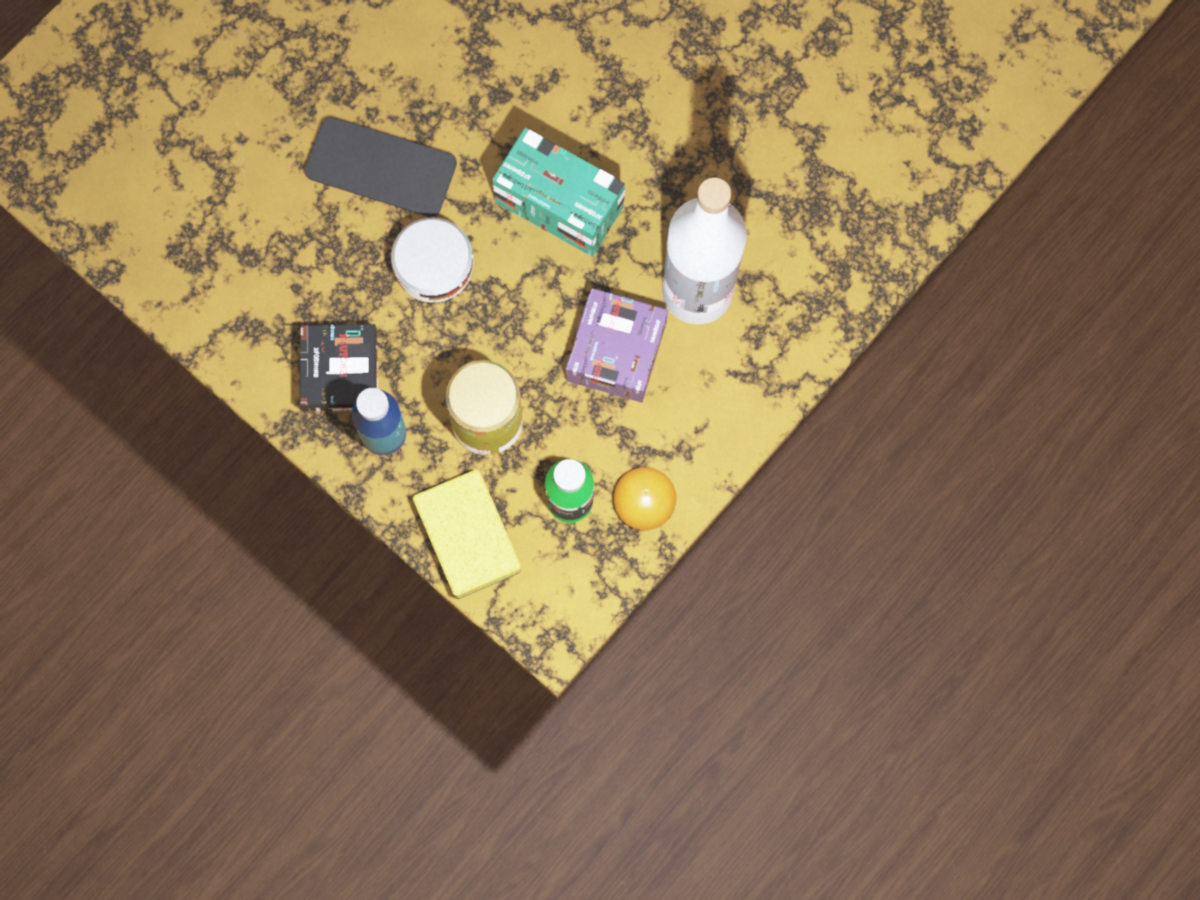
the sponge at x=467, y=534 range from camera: 223 cm
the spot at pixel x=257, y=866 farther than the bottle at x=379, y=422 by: 64 cm
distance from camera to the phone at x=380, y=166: 234 cm
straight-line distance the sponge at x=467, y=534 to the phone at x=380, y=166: 42 cm
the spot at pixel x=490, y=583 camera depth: 223 cm
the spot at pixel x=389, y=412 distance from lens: 218 cm
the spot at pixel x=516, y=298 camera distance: 232 cm
